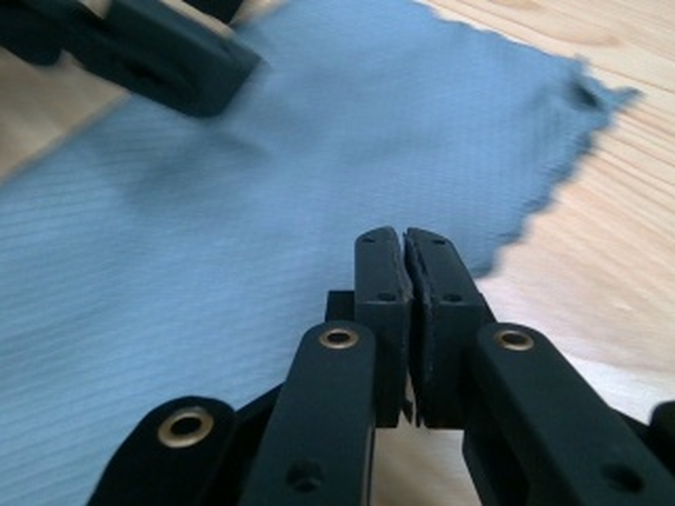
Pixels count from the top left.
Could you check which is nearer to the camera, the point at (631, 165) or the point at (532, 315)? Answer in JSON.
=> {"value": "point at (532, 315)"}
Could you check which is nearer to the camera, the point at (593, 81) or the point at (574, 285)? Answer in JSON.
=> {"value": "point at (574, 285)"}
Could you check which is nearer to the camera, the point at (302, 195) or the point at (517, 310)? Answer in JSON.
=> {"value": "point at (517, 310)"}
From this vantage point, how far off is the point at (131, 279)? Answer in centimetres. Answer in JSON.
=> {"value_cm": 12.2}
